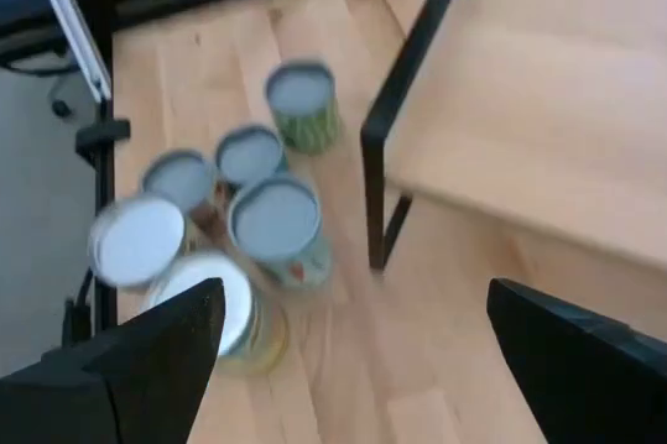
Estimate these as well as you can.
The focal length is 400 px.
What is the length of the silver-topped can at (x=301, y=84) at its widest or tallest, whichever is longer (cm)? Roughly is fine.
About 8 centimetres.
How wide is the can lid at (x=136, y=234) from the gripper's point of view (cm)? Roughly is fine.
About 7 centimetres.
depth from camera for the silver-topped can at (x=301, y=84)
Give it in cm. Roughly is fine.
About 36 centimetres.
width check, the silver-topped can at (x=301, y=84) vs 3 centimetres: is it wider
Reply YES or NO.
YES.
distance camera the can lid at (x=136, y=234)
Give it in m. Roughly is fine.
About 0.27 metres.
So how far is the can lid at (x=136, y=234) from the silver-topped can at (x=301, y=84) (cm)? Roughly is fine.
About 19 centimetres.
